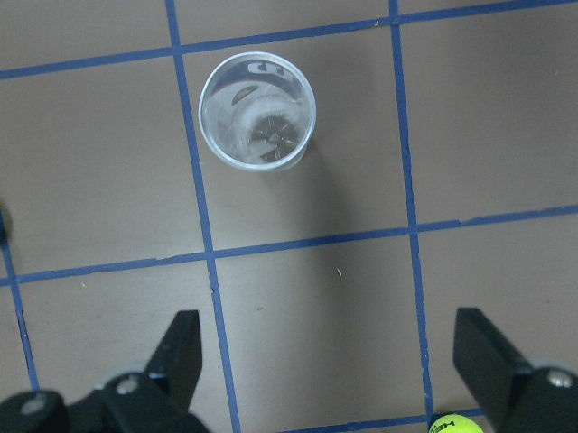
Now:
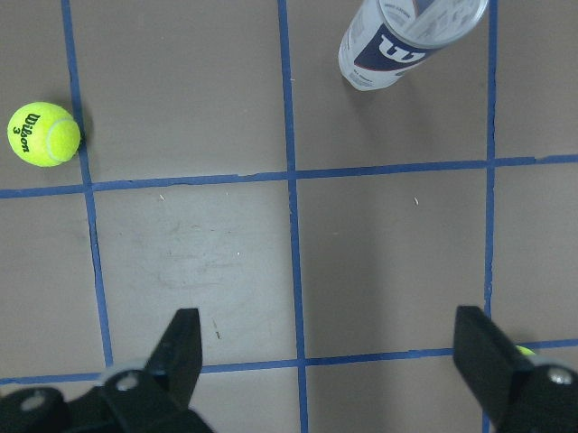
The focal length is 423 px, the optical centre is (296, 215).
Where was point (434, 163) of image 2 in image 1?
[354, 234]
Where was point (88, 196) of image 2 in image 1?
[14, 288]
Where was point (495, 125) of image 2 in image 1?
[413, 191]
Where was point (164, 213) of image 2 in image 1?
[88, 300]
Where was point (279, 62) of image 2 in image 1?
[187, 146]
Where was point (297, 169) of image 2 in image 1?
[215, 248]
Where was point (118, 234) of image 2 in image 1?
[45, 324]
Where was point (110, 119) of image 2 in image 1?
[28, 213]
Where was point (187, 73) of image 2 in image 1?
[97, 164]
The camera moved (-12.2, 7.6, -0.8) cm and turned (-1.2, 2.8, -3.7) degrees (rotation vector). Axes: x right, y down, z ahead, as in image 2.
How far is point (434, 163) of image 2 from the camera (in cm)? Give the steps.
Match in image 1: (354, 234)
Lens distortion: small
With the camera's turn undone = (354, 234) rotated by (1.2, -2.8, 3.7) degrees = (332, 228)
Shift in x = 332 − 434 = -102 px
Pixels from centre = 332 − 296 = 36 px
Depth = (focal length × move right − pixels from centre × move ahead) / shift = (423 × (-12.2) − 36 × (-0.8)) / (-102) = (-5160.6 − (-28.8)) / (-102) = -5131.8 / (-102) = 50.3 cm
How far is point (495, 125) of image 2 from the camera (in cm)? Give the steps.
Match in image 1: (413, 191)
Lens distortion: small
With the camera's turn undone = (413, 191) rotated by (1.2, -2.8, 3.7) degrees = (393, 189)
Shift in x = 393 − 495 = -102 px
Pixels from centre = 393 − 296 = 97 px
Depth = (focal length × move right − pixels from centre × move ahead) / shift = (423 × (-12.2) − 97 × (-0.8)) / (-102) = (-5160.6 − (-77.6)) / (-102) = -5083 / (-102) = 49.8 cm
